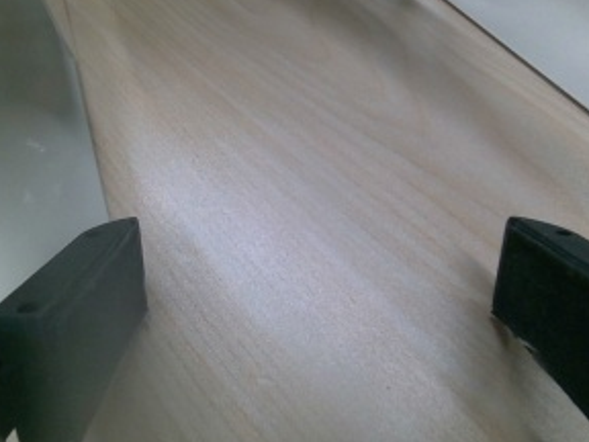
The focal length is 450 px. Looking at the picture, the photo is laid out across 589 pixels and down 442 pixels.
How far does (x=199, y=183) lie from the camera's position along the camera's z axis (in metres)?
0.118

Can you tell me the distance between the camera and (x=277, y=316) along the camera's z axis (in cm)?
10.2

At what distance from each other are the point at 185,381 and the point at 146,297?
2.1 cm

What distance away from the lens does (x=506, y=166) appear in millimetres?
122

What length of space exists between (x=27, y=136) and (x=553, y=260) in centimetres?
13.3

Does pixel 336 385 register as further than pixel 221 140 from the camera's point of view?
No

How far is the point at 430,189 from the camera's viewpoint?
11.8 centimetres

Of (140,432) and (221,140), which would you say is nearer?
(140,432)

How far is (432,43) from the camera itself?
14.4 cm

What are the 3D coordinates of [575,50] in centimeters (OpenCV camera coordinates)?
(8.9, -5.4, 14.3)

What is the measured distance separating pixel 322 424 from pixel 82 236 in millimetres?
60

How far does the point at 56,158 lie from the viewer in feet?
0.396

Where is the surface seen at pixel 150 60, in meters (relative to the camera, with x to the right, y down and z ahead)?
(-0.046, -0.051, 0.139)

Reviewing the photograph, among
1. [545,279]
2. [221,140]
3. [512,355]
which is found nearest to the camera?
[545,279]

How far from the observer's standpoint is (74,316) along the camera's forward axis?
0.210ft

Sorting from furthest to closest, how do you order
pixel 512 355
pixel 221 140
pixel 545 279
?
1. pixel 221 140
2. pixel 512 355
3. pixel 545 279

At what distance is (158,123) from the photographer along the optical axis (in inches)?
5.01

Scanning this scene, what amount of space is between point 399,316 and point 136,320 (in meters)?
0.059

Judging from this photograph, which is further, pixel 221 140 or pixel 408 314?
pixel 221 140

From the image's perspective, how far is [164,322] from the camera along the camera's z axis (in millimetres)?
100

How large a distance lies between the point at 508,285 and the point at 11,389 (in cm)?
8.5

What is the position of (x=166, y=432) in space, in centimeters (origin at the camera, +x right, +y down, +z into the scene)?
(-2.6, 4.3, 9.0)
